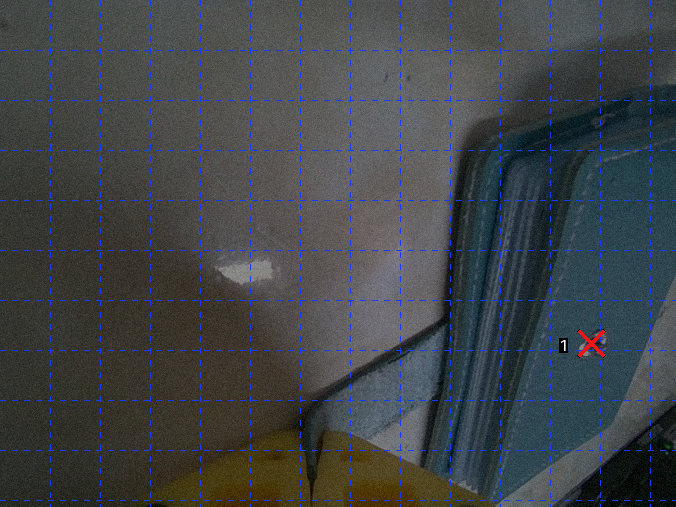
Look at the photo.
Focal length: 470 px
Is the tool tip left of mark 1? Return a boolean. true
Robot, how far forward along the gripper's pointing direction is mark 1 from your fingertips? 2.7 centimeters
